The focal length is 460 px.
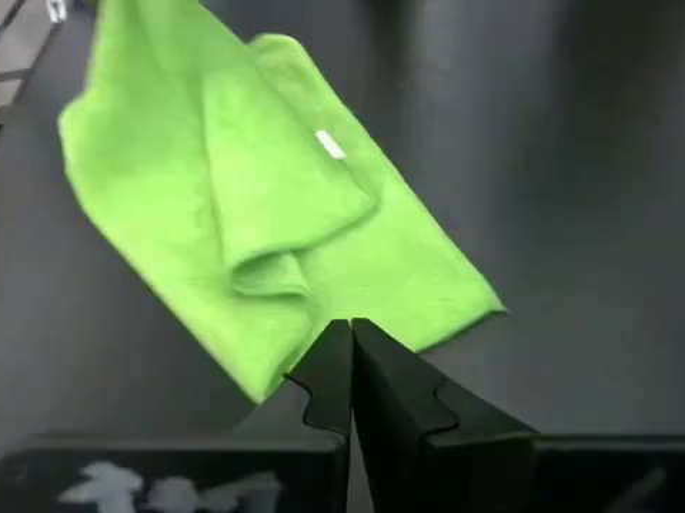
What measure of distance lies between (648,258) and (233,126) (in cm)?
26.5

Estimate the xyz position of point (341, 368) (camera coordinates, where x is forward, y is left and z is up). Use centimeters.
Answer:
(7.8, 0.0, -1.9)

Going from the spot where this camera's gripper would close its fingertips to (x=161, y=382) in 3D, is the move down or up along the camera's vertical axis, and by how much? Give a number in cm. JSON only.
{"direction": "down", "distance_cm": 5.4}

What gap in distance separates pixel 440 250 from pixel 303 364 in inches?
7.86

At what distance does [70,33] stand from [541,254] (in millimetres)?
504

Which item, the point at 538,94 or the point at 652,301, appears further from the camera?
the point at 538,94

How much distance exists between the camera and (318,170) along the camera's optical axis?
0.989 ft

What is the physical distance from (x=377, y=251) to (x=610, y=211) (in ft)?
0.429

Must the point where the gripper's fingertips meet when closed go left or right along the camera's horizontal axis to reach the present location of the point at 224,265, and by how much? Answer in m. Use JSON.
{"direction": "left", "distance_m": 0.073}

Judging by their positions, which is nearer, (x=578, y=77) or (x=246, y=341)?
(x=246, y=341)

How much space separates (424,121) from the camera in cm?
32.6

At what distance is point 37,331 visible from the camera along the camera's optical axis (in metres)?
0.288

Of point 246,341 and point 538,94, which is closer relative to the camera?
point 246,341

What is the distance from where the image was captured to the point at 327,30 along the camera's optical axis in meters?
0.393

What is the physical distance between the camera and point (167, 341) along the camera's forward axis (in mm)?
271

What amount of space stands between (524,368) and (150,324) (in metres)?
0.213

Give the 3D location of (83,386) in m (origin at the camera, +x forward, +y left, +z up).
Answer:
(0.263, 0.155, -0.078)

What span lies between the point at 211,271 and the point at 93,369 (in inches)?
3.68

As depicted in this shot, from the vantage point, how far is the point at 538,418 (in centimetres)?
22.1

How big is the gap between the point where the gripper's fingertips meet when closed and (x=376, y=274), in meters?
0.158

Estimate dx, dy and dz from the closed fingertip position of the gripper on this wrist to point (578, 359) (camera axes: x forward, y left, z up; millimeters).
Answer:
(119, -111, -30)

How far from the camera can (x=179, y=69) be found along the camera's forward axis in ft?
1.095

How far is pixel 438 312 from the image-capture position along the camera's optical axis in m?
0.249

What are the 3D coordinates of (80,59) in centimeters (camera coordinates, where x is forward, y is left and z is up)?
(43.6, 26.0, 19.7)

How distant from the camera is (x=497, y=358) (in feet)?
0.770
